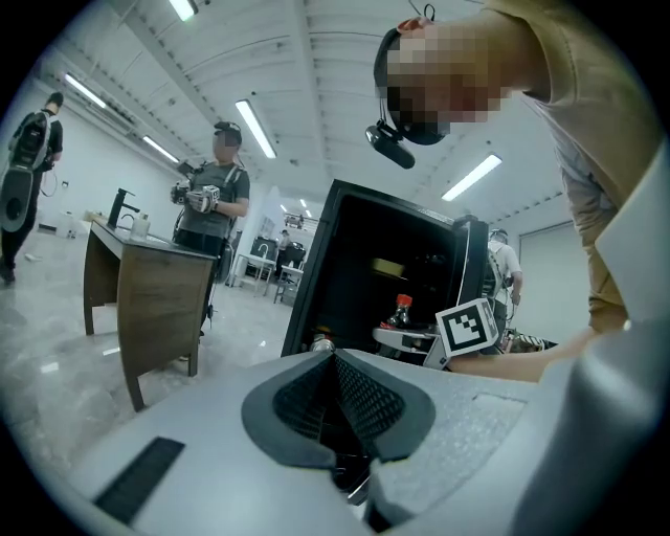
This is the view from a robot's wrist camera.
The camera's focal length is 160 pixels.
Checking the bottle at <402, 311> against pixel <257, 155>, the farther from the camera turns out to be pixel <257, 155>.
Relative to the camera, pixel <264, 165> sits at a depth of 11ft.
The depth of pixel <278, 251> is 13ft.
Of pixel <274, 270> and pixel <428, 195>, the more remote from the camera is pixel <274, 270>.
